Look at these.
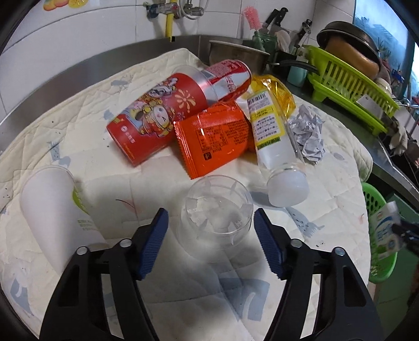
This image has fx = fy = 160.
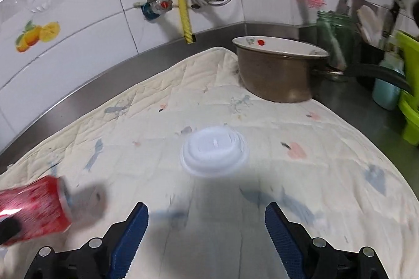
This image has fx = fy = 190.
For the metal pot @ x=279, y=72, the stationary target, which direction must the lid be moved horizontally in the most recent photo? Right.
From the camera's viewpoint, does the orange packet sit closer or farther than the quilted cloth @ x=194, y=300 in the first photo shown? Farther.
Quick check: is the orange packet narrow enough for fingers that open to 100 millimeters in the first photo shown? Yes.
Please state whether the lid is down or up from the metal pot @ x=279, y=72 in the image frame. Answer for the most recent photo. Down.
